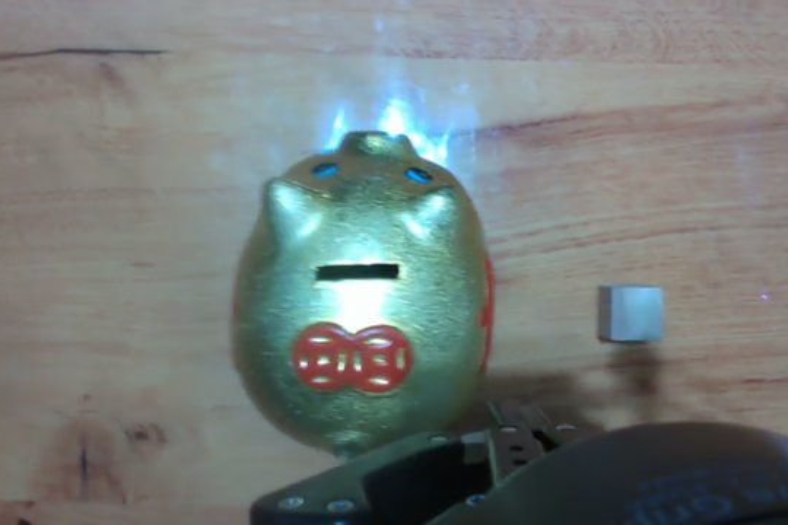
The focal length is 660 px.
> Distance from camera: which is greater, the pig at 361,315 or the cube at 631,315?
the cube
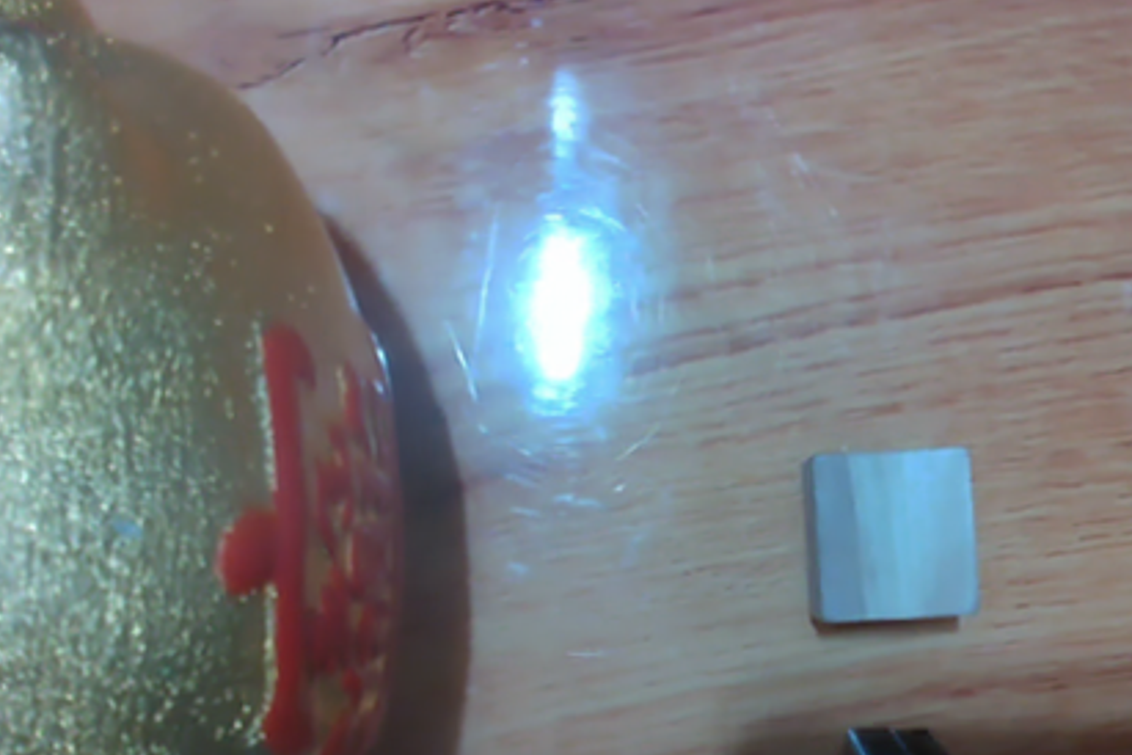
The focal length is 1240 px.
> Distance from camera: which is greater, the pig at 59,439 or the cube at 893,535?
the cube
